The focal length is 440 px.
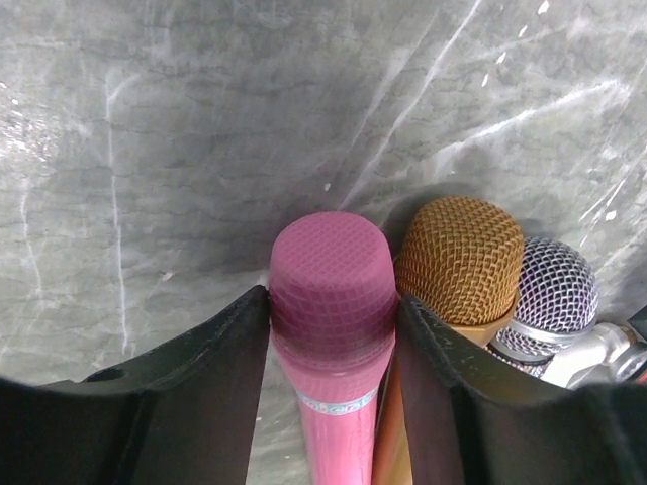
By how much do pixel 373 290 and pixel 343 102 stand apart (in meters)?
0.060

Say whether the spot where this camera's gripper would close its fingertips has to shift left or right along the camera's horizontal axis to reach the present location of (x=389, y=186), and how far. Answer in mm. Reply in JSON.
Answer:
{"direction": "right", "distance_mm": 21}

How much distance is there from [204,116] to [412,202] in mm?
84

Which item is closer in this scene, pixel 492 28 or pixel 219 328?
pixel 219 328

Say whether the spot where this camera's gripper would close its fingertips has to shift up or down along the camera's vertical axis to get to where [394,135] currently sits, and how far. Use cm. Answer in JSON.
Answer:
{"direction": "up", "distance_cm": 5.6}

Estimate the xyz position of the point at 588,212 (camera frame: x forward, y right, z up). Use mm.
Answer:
(212, 135, 15)

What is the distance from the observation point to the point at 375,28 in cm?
12.9

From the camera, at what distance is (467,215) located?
0.489 ft

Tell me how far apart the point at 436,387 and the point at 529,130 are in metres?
0.133

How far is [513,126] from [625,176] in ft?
0.285

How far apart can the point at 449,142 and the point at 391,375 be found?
0.102 meters

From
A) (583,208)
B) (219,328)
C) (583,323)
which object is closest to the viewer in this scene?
(219,328)

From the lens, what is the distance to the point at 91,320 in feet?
0.502

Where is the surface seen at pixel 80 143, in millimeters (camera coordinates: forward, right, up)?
(121, -65, 27)

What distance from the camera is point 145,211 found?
0.452 feet

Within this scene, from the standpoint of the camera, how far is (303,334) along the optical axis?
0.130 metres

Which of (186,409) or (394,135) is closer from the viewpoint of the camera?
(186,409)

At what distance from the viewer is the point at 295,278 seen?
0.411 ft

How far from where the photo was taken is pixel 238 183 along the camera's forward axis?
0.142 m

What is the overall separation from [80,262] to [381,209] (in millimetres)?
103

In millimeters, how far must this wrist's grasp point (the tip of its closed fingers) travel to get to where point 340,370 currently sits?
25

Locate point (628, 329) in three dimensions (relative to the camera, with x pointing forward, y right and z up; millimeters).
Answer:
(270, 199, -57)

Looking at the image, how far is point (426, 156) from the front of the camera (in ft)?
0.525

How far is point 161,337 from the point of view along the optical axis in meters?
0.167

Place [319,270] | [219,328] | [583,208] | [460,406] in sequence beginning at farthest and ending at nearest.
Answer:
[583,208], [319,270], [219,328], [460,406]

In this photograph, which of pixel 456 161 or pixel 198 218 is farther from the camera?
pixel 456 161

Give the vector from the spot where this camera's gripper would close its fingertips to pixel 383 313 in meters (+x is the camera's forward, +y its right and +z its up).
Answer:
(-0.016, 0.015, -0.003)
